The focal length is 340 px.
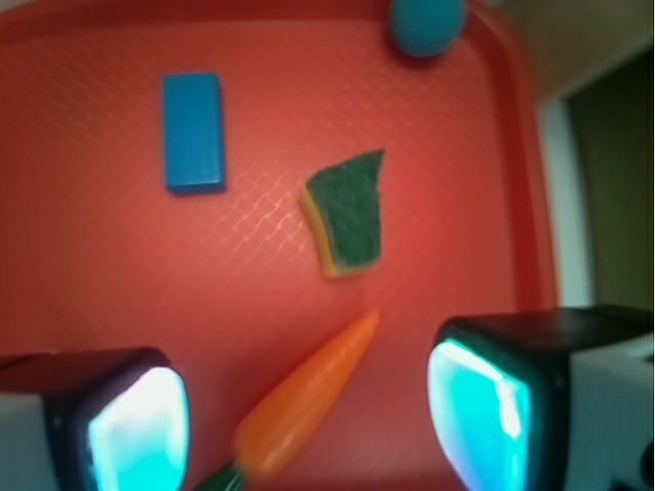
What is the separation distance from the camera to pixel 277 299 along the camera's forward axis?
0.598ft

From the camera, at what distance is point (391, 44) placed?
199mm

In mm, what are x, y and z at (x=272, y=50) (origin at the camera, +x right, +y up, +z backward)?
(-22, 117, -193)

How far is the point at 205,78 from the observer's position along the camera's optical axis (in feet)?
0.575

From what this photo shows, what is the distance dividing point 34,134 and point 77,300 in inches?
3.88

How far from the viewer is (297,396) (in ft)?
0.524

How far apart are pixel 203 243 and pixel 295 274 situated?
52 mm

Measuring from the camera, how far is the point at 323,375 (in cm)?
16.2

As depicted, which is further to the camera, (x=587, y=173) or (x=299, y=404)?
(x=587, y=173)

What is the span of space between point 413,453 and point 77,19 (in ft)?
1.050

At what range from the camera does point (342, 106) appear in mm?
193

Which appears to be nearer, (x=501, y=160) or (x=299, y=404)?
(x=299, y=404)

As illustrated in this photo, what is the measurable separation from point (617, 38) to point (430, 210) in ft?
0.394

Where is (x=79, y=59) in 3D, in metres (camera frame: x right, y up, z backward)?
(-0.136, 0.112, -0.184)

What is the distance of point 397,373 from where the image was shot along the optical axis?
0.184 m

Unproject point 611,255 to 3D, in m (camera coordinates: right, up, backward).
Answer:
(0.181, -0.003, -0.188)

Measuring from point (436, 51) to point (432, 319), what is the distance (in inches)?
6.08

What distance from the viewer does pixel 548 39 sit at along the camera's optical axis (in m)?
0.171

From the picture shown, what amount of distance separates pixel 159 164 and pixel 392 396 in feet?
0.594

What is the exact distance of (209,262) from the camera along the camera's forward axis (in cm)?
18.1
